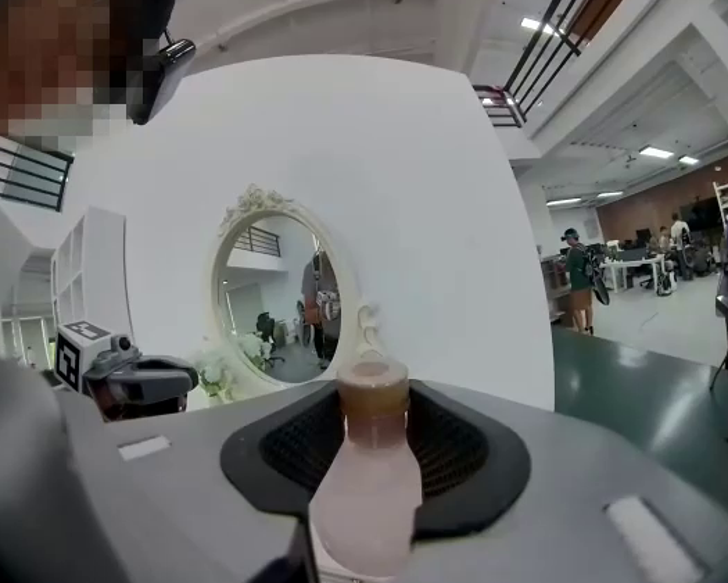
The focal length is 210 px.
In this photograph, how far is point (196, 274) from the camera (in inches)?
29.32

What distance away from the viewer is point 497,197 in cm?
61.6

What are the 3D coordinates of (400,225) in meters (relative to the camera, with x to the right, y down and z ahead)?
(0.114, -0.208, 0.635)

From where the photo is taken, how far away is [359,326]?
2.056ft

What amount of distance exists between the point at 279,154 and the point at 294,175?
0.13 metres

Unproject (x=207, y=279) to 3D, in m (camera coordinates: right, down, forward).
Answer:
(-0.617, -0.037, 0.725)

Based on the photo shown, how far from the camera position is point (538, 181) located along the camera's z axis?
292.4cm

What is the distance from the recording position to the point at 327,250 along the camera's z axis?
0.61 m

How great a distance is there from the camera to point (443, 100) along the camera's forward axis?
24.89 inches

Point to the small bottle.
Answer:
(365, 485)

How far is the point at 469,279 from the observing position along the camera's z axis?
2.040 ft

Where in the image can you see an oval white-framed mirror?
(272, 290)

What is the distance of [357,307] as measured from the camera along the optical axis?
625mm

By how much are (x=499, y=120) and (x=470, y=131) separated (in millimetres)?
2812

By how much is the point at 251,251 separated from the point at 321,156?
1.395ft

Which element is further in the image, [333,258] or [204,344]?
[204,344]

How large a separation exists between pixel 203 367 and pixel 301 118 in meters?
0.98
